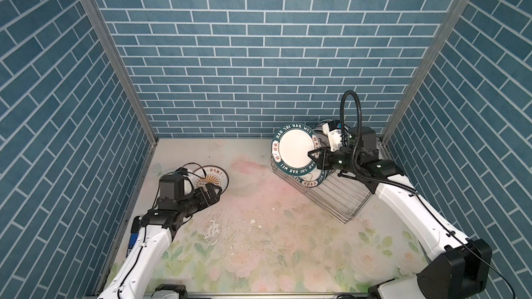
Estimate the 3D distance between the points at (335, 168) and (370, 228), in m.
0.39
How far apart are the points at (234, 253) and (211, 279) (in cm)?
11.2
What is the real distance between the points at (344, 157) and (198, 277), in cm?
61.6
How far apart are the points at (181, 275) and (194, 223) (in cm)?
19.0
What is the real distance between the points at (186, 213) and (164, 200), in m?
0.08
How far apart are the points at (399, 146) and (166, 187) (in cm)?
106.1
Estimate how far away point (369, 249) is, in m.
0.89
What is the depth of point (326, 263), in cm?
84.9
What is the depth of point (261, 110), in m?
1.14
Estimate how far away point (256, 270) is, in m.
0.83
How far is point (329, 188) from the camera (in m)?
1.03
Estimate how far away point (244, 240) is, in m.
0.90
